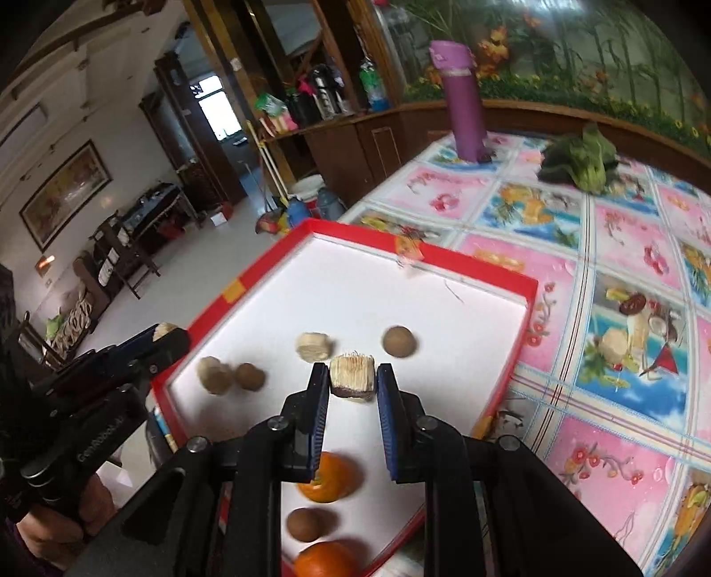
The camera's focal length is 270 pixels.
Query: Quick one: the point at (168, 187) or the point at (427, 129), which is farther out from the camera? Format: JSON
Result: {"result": "point at (168, 187)"}
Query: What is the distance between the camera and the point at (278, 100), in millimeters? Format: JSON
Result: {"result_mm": 1375}
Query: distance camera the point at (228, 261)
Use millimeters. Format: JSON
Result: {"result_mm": 2051}
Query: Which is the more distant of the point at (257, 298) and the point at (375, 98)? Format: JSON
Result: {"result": "point at (375, 98)"}
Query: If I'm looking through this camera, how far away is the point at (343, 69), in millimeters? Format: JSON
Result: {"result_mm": 1040}
